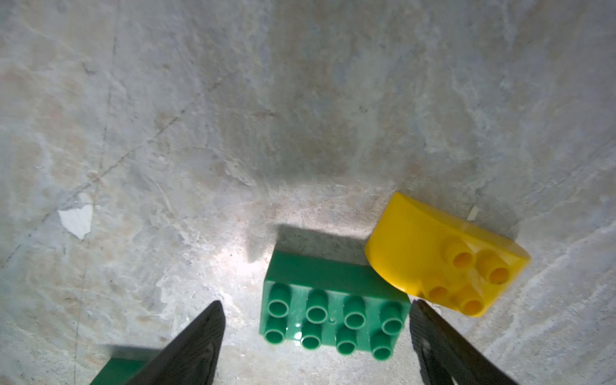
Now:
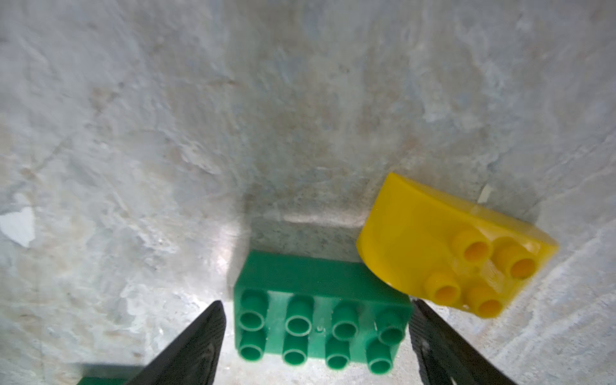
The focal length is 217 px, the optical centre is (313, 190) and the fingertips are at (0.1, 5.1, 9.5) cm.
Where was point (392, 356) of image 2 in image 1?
[392, 345]
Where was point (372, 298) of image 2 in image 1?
[377, 295]
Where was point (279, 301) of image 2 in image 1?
[301, 294]
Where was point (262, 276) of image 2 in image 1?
[286, 273]
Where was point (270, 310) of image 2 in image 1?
[292, 301]
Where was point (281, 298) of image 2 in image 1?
[303, 291]
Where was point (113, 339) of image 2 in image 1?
[144, 323]
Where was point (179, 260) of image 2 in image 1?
[212, 257]
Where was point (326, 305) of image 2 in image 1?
[338, 299]
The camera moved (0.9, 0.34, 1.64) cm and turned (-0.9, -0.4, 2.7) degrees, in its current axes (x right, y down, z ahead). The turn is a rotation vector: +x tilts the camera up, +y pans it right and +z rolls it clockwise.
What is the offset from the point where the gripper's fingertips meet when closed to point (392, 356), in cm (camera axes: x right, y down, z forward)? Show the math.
In image 1: (392, 345)
Lens distortion: small
Corrected for the turn = (392, 345) rotated by (0.9, 0.4, -2.7) degrees = (400, 336)
Parallax in y = 336 − 356 = -20 px
Pixels from centre = 336 − 190 = 146 px
Depth = (focal length × move down − pixels from centre × move ahead) ÷ parallax = (217 × 0.34 − 146 × 1.64) ÷ (-20) = (73.78 − 239.44) ÷ (-20) = -165.66 ÷ (-20) = 8.3 cm
Right of the camera ≈ 3.0 cm
Down from the camera ≈ 5.9 cm
Offset = (right, down, depth) − fingertips = (3.0, 5.9, 8.3) − (0.1, 5.1, 9.5) = (2.9, 0.8, -1.2) cm
Between the fingers? maybe
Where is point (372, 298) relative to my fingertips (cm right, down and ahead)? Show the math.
In image 1: (377, 295)
Lens distortion: small
Corrected for the turn = (377, 295) rotated by (0.9, 0.4, -2.7) degrees = (383, 288)
Parallax in x = 383 − 372 = 11 px
Pixels from centre = 383 − 313 = 70 px
Depth = (focal length × move right − pixels from centre × move ahead) ÷ parallax = (217 × 0.9 − 70 × 1.64) ÷ 11 = (195.3 − 114.8) ÷ 11 = 80.5 ÷ 11 = 7.3 cm
Right of the camera ≈ 2.0 cm
Down from the camera ≈ 3.4 cm
Offset = (right, down, depth) − fingertips = (2.0, 3.4, 7.3) − (0.1, 5.1, 9.5) = (1.9, -1.7, -2.2) cm
Between the fingers? no
